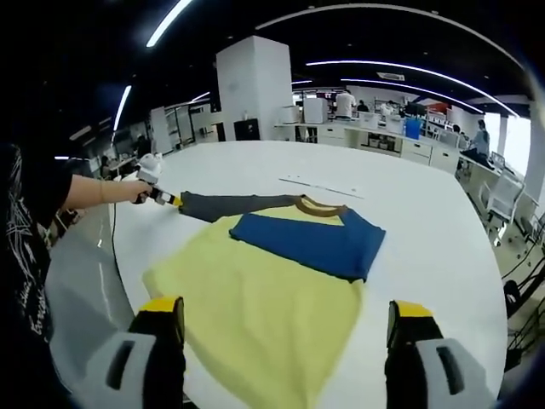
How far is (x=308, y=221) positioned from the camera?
39.4 cm

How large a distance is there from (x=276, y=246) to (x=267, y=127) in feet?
9.27

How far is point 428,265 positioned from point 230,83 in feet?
11.44

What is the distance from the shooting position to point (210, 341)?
0.606 ft

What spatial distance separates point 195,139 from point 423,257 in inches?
263.15

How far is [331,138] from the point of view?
84.95 inches

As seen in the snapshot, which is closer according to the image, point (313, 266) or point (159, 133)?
point (313, 266)

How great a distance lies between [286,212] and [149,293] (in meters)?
0.35

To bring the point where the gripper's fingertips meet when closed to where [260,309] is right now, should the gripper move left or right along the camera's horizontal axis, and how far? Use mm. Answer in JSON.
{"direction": "left", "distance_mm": 43}

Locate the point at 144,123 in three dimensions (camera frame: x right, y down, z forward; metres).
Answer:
(-4.551, -3.098, 3.977)

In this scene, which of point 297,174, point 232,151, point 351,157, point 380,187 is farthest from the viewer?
point 232,151

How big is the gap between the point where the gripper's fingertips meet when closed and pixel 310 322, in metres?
0.12

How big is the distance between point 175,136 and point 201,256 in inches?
257.38

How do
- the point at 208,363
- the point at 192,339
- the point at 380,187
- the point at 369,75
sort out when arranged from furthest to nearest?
the point at 369,75 > the point at 380,187 > the point at 192,339 > the point at 208,363

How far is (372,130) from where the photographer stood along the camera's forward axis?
1813 millimetres

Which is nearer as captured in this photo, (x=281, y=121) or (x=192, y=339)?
(x=192, y=339)

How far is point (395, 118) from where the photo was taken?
1.66 metres

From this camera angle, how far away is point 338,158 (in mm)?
802

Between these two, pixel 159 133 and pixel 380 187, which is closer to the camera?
pixel 380 187

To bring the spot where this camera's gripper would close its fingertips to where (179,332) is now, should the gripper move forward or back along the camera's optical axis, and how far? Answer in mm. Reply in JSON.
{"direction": "back", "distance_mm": 59}

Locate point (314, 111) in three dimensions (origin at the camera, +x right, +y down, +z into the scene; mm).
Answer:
(446, -1472, 2131)

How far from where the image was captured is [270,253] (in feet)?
1.06

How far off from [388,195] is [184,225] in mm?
592

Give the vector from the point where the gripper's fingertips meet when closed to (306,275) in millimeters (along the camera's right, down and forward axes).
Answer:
(28, 37, 147)

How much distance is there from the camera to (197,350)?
17.1 centimetres

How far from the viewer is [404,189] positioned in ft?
1.65

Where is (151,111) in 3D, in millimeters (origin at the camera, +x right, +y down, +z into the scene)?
(-4357, -3545, 3949)
